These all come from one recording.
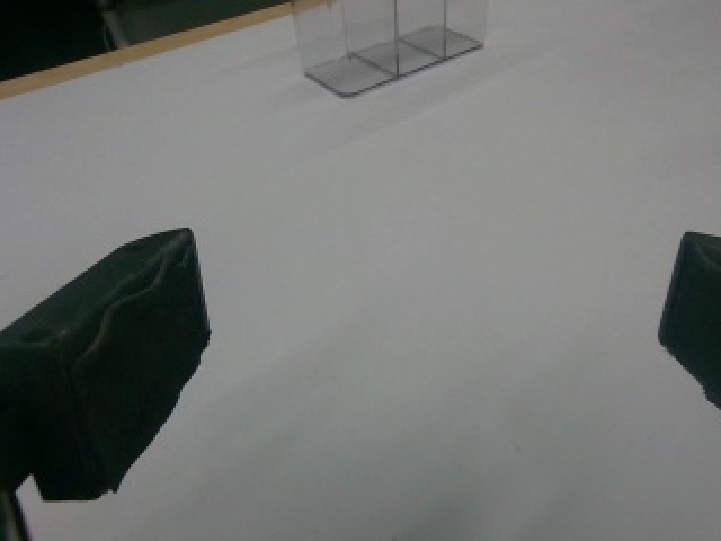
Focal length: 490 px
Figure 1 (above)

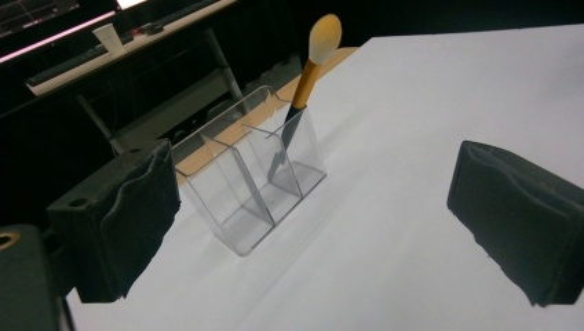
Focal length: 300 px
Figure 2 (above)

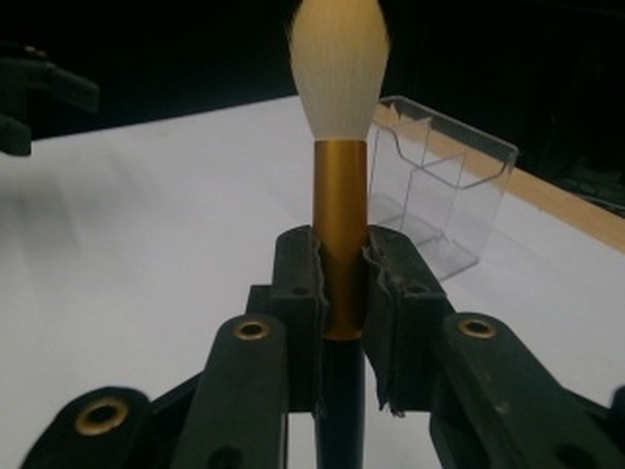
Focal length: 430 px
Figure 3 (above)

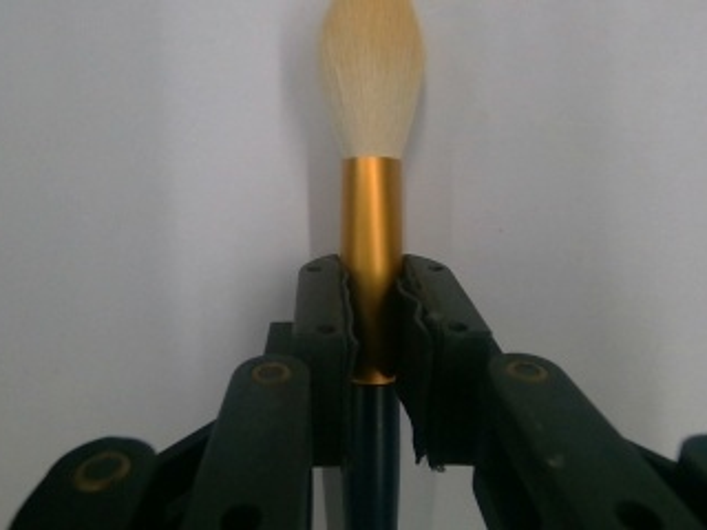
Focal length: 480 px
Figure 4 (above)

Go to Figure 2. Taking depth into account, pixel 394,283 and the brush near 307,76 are 17.4 centimetres apart.
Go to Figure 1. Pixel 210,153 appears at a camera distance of 28.4 centimetres.
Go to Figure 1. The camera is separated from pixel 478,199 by 23.1 centimetres.
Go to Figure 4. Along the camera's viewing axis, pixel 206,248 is 10.7 centimetres out.
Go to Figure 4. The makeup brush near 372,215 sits 8.7 centimetres from the camera.
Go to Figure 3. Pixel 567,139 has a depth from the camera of 148.9 centimetres.
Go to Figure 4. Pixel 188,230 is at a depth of 10.6 centimetres.
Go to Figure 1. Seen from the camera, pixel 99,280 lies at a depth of 7.4 centimetres.
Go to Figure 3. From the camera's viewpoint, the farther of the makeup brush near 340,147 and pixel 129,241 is pixel 129,241.
